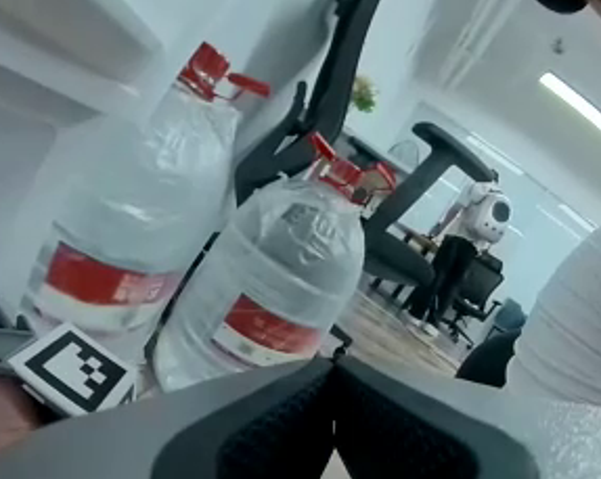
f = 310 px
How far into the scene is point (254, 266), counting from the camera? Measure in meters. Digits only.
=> 0.47
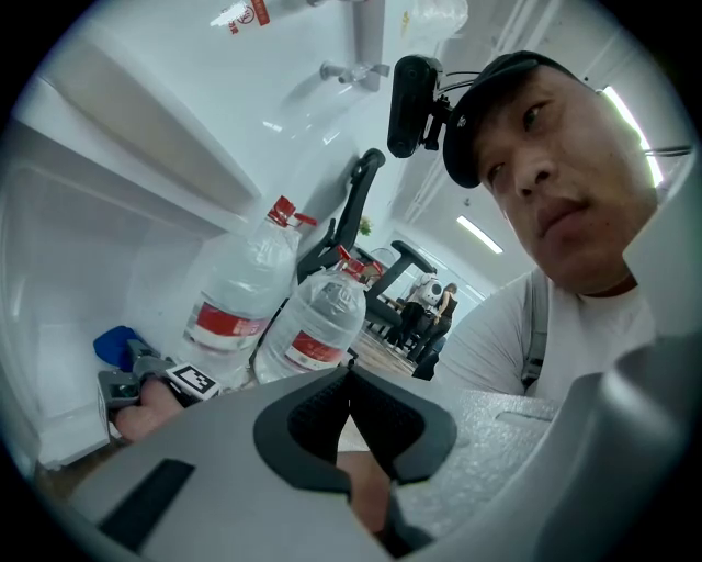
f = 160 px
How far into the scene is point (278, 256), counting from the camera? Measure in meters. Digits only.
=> 0.33
